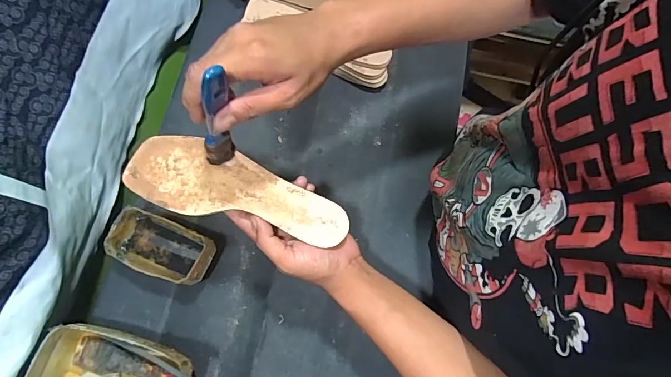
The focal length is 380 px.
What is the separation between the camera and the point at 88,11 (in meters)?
0.665

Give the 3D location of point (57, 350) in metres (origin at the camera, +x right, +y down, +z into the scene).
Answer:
(-0.356, 0.207, 0.491)

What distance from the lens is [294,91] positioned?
1.037 ft

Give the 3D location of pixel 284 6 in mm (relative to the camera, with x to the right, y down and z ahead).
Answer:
(-83, -297, 626)

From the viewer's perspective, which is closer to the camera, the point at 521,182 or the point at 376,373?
the point at 521,182

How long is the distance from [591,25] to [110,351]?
0.616 m

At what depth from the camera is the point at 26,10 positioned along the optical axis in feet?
1.803

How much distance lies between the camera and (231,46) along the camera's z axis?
0.941 feet

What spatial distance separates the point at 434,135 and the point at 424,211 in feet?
0.415

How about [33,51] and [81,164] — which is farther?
[81,164]

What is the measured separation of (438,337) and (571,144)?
9.20 inches

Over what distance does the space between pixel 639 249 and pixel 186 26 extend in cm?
101.5

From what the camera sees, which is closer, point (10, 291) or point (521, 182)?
point (521, 182)

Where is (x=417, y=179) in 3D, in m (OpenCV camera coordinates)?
(0.128, -0.014, 0.603)

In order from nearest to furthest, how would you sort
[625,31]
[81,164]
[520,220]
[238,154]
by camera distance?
[625,31] → [520,220] → [238,154] → [81,164]

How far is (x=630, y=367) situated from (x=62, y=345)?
0.596 m

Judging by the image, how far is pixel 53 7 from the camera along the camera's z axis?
59.5 centimetres

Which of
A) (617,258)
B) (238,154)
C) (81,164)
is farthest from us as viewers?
(81,164)

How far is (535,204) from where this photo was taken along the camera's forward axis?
284 mm

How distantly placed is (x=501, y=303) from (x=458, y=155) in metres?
0.174

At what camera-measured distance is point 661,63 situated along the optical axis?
7.75 inches

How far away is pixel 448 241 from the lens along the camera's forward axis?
1.335ft

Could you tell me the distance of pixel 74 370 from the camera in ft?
1.650
